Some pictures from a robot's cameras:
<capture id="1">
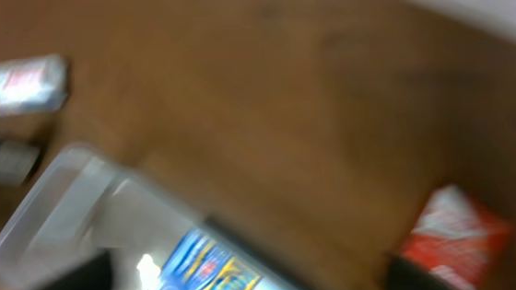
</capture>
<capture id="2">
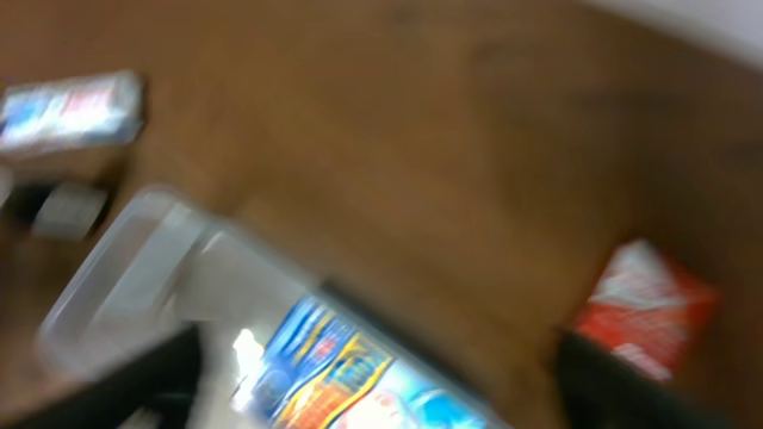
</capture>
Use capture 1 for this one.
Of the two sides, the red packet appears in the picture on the right.
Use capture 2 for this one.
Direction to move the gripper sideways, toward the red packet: right.
